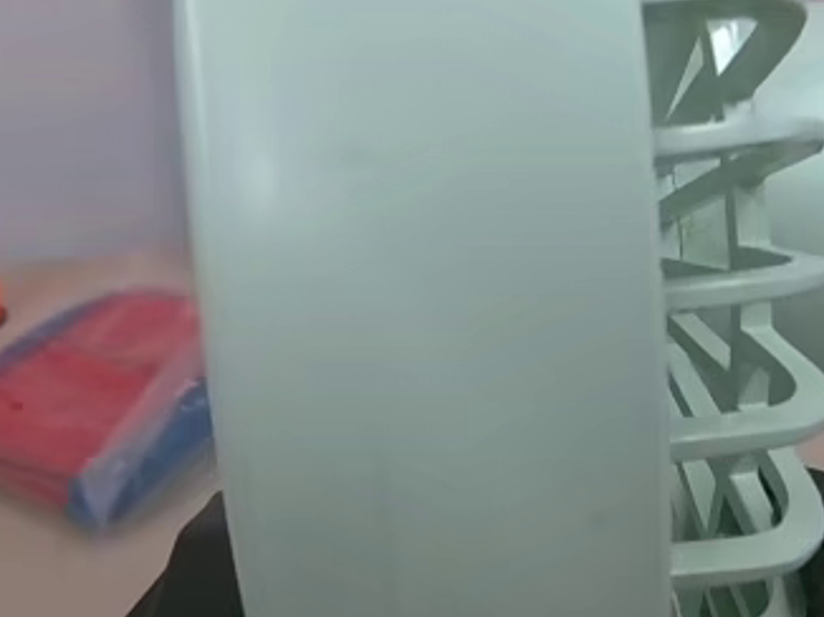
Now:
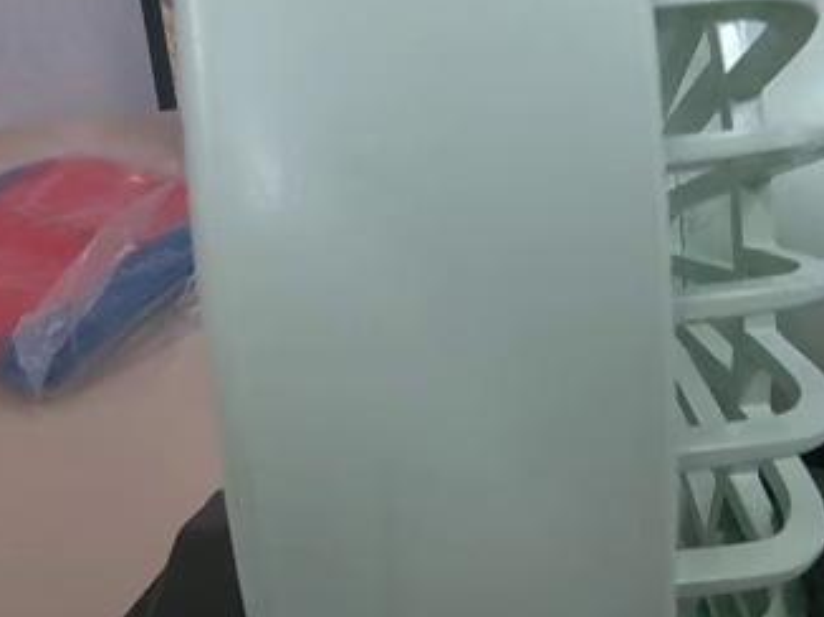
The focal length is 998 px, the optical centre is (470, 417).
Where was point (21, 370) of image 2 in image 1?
[88, 506]
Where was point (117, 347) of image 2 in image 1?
[178, 478]
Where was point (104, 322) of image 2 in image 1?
[166, 456]
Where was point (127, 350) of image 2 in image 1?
[187, 480]
